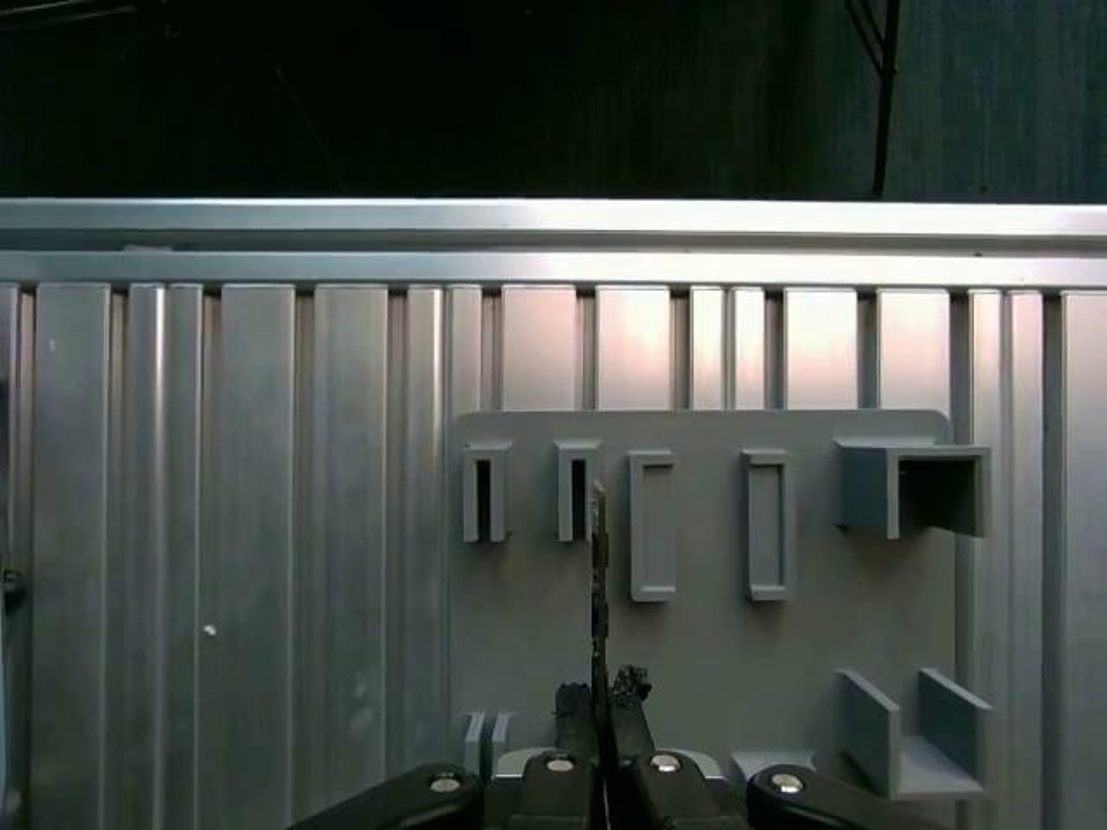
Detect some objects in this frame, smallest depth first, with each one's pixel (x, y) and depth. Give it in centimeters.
1. gray rectangular holder: [893, 490], 24.4 cm
2. gray rectangular holder: [947, 758], 25.9 cm
3. gray plastic bracket: [485, 479], 26.7 cm
4. gray plastic bracket: [578, 462], 26.7 cm
5. gray plastic bracket: [652, 474], 27.2 cm
6. gray plastic bracket: [768, 512], 27.3 cm
7. gray rectangular holder: [486, 739], 27.5 cm
8. gray plastic board: [734, 580], 28.0 cm

